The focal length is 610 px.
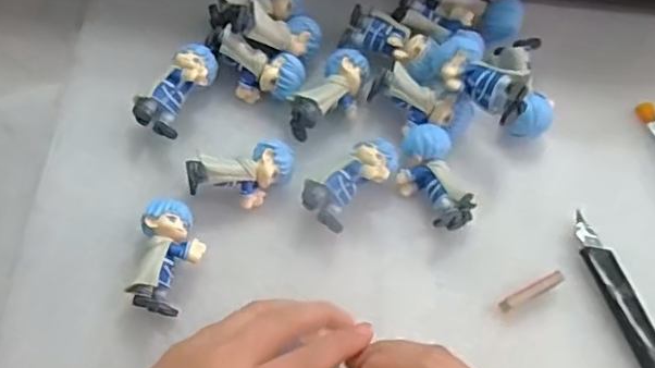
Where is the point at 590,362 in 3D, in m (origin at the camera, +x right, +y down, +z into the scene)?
(0.143, 0.099, 0.349)

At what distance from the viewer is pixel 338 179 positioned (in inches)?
13.71

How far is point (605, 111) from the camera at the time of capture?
0.419m

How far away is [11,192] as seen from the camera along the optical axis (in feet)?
1.118

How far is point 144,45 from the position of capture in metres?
0.396

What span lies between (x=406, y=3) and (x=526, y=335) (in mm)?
217

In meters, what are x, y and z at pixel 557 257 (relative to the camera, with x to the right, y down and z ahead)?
(0.131, 0.044, 0.370)

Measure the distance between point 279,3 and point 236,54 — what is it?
0.160 feet

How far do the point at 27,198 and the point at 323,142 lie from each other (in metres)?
0.180

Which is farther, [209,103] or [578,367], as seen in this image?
[209,103]

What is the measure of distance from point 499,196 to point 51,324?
271 millimetres

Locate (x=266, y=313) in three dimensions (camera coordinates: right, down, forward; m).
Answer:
(-0.031, 0.064, 0.295)

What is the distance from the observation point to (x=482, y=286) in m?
0.362

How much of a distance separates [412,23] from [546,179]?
127mm

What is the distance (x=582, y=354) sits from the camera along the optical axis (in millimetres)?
350

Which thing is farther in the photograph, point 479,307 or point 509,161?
point 509,161

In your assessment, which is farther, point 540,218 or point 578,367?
point 540,218

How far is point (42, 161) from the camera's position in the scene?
13.75 inches

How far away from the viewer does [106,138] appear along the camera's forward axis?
363 mm

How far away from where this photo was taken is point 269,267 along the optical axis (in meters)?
0.348

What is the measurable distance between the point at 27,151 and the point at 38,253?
67mm
